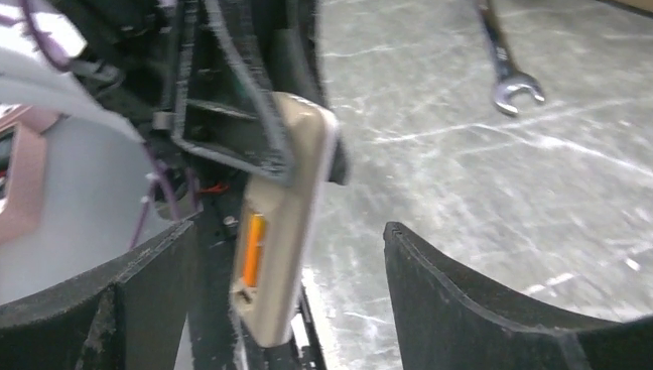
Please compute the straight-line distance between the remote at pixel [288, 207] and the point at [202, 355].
Between the remote at pixel [288, 207] and the point at [202, 355], the distance is 28.1 cm.
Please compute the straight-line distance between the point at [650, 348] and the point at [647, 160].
Between the point at [650, 348] and the point at [647, 160], the distance is 41.0 cm.
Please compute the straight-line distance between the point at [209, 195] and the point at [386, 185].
Between the point at [209, 195] and the point at [386, 185], the distance is 20.5 cm.
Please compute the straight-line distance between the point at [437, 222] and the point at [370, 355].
Between the point at [437, 222] and the point at [370, 355], the distance is 13.2 cm.
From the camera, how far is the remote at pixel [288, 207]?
Looking through the camera, the remote at pixel [288, 207] is about 20.5 cm away.
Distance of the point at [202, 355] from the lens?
The distance from the camera to the point at [202, 355] is 41.8 cm.
